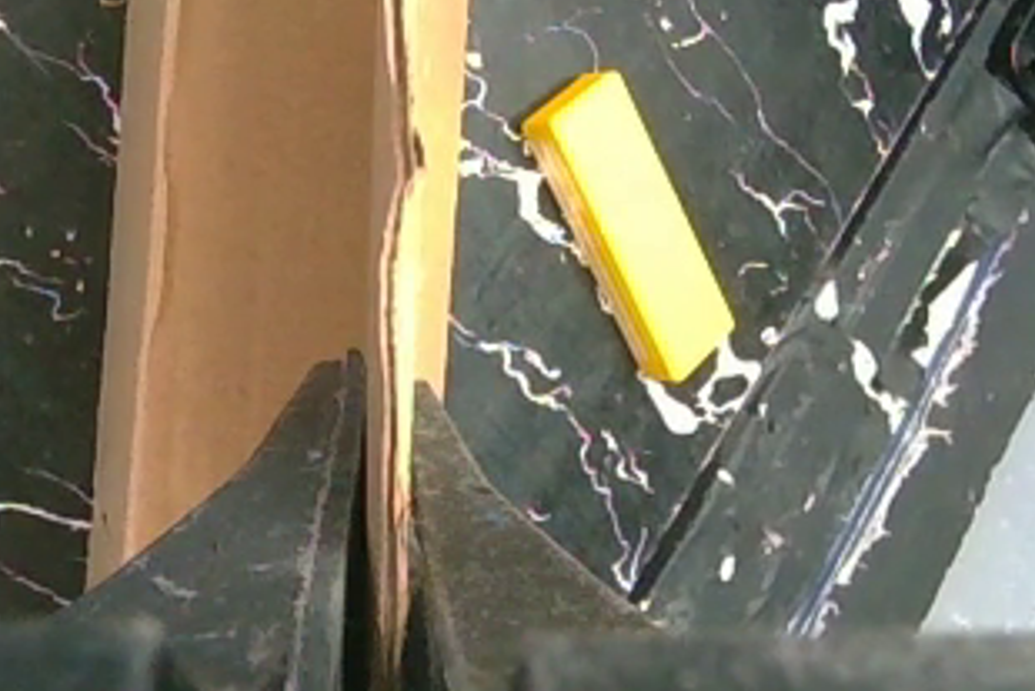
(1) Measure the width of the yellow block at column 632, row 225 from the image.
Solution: Approximately 3.4 centimeters
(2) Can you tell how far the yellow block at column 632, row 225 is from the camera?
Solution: Approximately 36.4 centimeters
